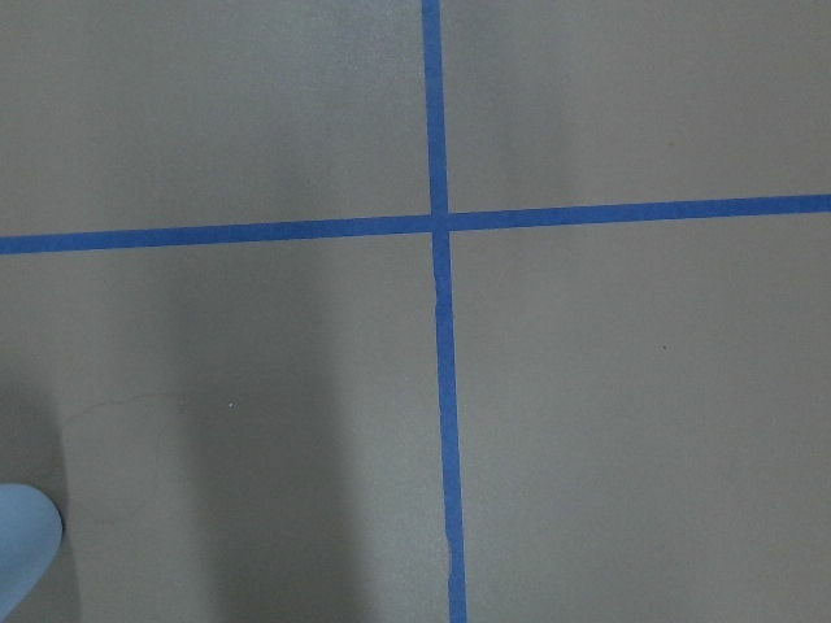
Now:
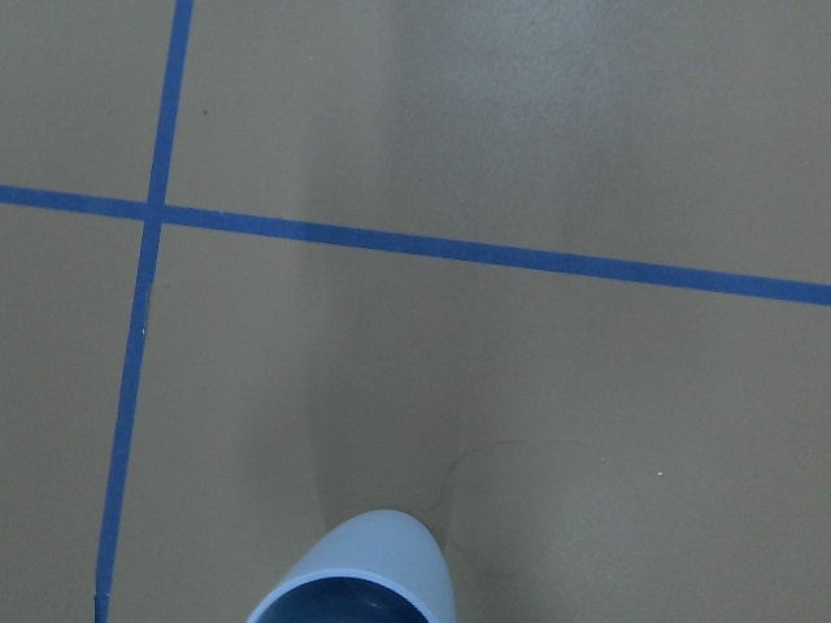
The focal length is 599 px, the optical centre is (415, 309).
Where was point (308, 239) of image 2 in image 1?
out of view
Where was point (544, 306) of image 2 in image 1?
[109, 281]
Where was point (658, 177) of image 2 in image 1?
[184, 153]
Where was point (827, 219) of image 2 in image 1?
[328, 168]
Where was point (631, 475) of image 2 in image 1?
[210, 412]
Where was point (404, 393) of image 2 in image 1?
[3, 380]
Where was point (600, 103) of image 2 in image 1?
[122, 96]
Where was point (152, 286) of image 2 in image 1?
out of view
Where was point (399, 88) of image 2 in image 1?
out of view
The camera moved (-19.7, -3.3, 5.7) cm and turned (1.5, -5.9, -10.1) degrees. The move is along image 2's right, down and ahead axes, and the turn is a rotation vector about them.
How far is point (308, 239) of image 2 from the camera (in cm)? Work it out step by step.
In image 1: out of view, so can't triangulate
Depth ≈ 31.0 cm
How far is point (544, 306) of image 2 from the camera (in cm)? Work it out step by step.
In image 1: (109, 281)
Lens distortion: small
With the camera's turn undone = (109, 281) rotated by (-1.5, 5.9, 10.1) degrees = (191, 252)
Disparity in x = 191 - 544 = -353 px
Pixels from centre = 191 - 415 = -224 px
Depth = (focal length · move right - pixels from centre · move ahead) / disparity = (599 · (-19.7) - (-224) · 5.7) / (-353) = (-11800.3 - (-1276.8)) / (-353) = -10523.5 / (-353) = 29.8 cm
